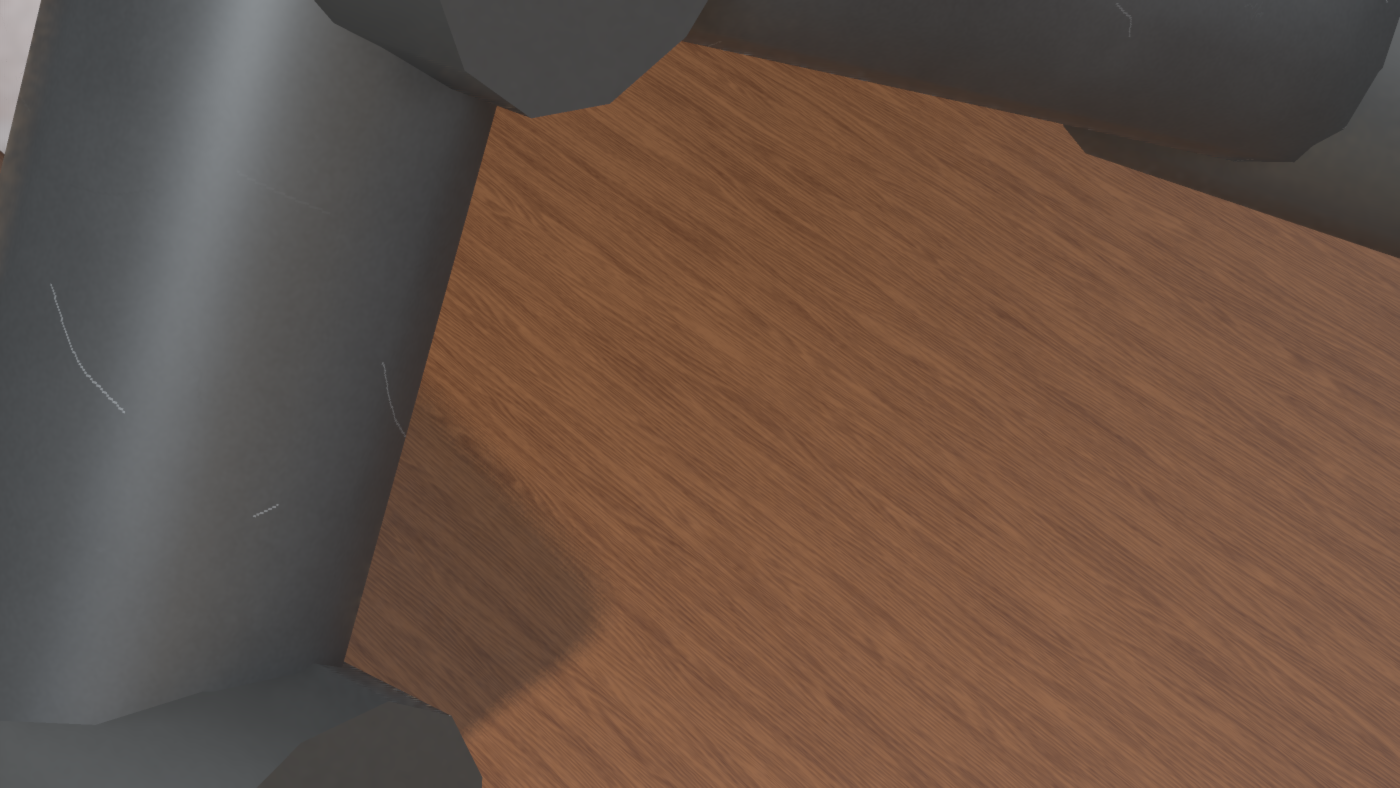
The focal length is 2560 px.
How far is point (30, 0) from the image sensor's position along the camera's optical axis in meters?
2.096

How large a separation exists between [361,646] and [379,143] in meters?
1.590

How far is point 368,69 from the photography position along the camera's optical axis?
30.5 cm

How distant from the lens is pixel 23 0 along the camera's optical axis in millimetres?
2109

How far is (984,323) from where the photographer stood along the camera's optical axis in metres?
2.114

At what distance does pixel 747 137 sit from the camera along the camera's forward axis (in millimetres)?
2325

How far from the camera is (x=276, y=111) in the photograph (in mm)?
303

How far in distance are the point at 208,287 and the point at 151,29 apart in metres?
0.031

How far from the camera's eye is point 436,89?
31.3cm

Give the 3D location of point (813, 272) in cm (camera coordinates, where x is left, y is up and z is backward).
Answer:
(-9.7, 10.3, -217.4)

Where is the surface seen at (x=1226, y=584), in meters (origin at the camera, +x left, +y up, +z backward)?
(-0.387, -0.140, -1.880)

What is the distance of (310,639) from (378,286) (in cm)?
4.8

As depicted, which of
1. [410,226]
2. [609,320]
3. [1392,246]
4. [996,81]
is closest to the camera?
[410,226]

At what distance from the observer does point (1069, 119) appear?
16.97 inches

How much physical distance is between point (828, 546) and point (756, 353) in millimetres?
232

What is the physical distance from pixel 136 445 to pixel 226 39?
0.051m

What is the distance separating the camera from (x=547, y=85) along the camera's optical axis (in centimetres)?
30.9

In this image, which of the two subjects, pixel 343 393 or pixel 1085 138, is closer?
pixel 343 393

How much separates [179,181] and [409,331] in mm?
37

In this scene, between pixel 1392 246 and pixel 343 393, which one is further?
pixel 1392 246

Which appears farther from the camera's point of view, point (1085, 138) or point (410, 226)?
point (1085, 138)

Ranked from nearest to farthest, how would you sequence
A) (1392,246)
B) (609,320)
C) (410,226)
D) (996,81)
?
(410,226)
(996,81)
(1392,246)
(609,320)

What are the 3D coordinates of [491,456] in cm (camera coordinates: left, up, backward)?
(16.5, -4.9, -201.9)
